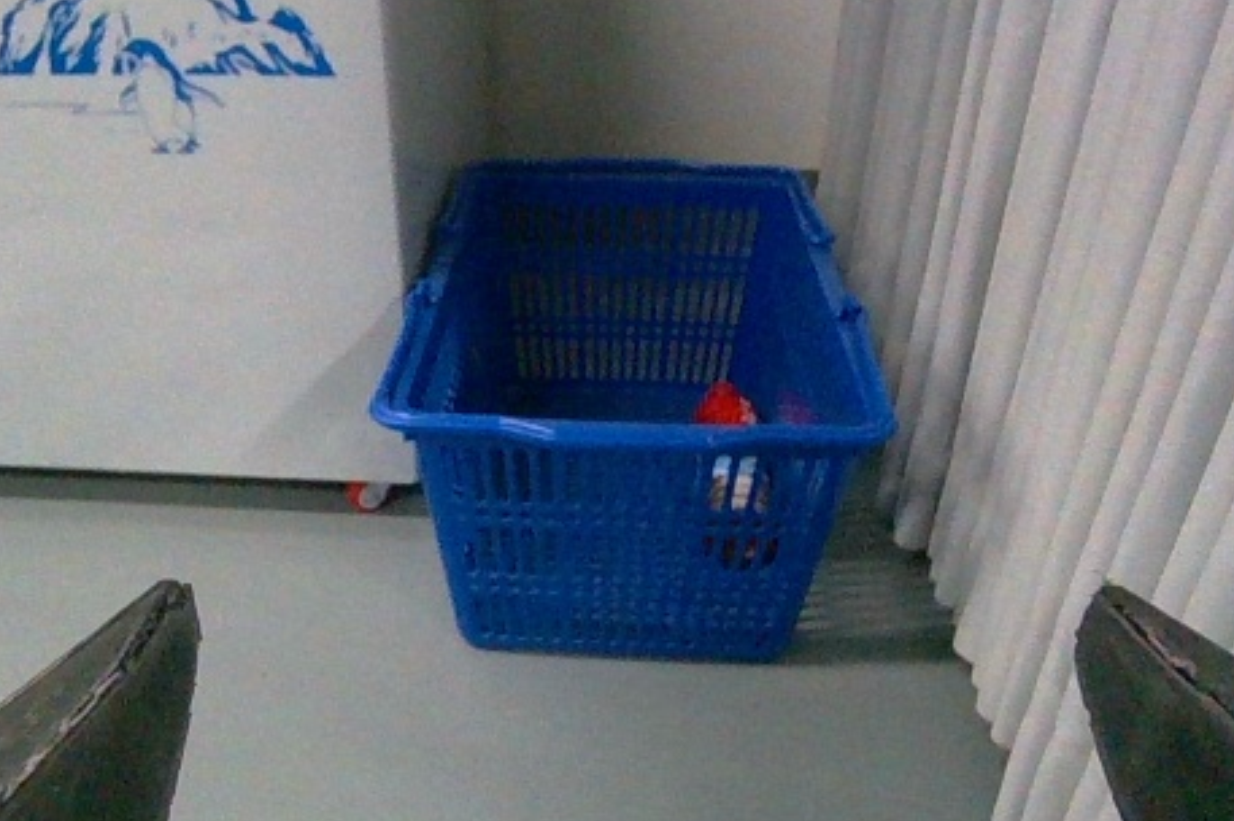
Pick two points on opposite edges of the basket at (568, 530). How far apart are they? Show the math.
True span ≈ 32.6 cm
Edge pixels: (376, 396), (892, 421)
Span in the image = √((892 − 376)² + (421 − 396)²) = 517 px
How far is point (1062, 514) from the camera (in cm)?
64.6
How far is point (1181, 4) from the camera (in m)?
0.493
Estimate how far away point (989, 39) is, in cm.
72.8
